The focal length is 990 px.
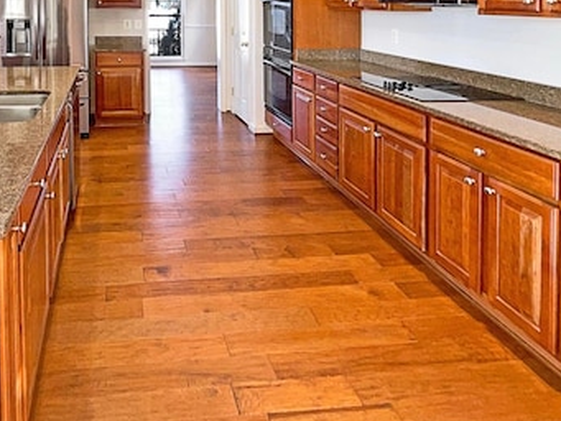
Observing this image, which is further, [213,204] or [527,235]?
[213,204]

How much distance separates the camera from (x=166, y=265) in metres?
4.89

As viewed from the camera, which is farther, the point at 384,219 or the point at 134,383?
the point at 384,219

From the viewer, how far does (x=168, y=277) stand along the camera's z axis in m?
4.68

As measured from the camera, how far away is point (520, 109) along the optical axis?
14.0 feet

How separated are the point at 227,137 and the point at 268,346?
18.8ft

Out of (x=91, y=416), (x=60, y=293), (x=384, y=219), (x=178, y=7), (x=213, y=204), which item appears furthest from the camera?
(x=178, y=7)

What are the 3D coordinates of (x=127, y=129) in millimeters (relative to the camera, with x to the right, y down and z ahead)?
(-1548, -829, 10110)

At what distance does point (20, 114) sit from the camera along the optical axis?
4.89 meters

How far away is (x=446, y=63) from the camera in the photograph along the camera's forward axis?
19.2 ft

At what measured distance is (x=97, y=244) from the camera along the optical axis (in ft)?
17.4

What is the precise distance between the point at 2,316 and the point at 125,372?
1.31 metres

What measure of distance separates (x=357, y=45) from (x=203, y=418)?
216 inches

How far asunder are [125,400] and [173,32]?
16.3m

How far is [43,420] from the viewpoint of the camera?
3099 mm

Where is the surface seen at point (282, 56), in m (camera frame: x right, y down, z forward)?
(0.01, -1.30, 8.34)

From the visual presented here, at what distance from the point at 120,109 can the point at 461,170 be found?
6922 millimetres

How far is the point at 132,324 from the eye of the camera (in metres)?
4.01

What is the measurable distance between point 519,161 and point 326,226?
2365mm

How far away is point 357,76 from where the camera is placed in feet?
20.8

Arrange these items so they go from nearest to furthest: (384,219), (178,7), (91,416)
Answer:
(91,416) → (384,219) → (178,7)

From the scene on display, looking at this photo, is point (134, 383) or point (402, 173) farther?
point (402, 173)

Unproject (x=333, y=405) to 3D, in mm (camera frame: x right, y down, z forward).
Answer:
(170, 625, 3187)
